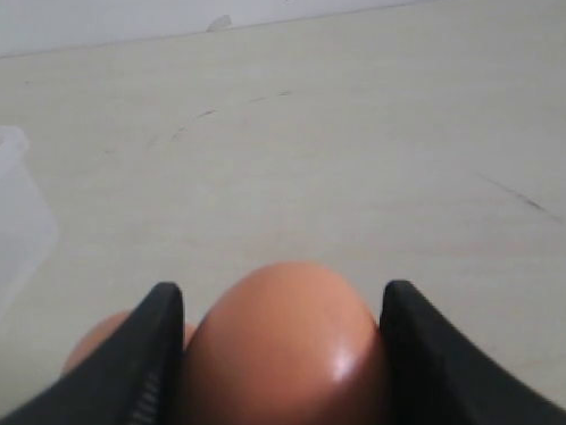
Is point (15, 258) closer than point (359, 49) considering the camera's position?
Yes

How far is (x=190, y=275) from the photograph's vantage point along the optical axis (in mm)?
241

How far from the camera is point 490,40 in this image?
33.6cm

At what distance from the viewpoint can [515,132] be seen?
0.880ft

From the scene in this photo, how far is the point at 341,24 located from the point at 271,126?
0.126 meters

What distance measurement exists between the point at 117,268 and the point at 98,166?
0.088m

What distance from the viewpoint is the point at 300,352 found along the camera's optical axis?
9.2 cm

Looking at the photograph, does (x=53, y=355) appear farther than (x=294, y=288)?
Yes

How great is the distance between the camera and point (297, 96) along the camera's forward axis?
333 millimetres

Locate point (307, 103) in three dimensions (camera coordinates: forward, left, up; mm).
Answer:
(324, -14, 64)

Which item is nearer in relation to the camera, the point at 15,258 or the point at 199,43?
the point at 15,258

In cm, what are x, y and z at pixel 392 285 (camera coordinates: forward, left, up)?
(11.6, -2.2, -1.5)

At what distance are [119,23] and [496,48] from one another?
28.1cm

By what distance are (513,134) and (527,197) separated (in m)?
0.045

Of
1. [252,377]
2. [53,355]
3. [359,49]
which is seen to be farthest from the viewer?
[359,49]

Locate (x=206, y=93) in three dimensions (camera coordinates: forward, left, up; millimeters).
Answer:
(358, 50, 77)

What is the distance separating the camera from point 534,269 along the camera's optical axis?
209mm

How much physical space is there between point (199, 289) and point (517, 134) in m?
0.165

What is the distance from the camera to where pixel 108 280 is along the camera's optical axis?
249mm

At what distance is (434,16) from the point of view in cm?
37.3

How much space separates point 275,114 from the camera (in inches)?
12.72

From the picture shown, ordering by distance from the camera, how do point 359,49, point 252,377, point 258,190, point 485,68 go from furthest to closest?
1. point 359,49
2. point 485,68
3. point 258,190
4. point 252,377

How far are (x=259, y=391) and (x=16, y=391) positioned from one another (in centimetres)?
16.2
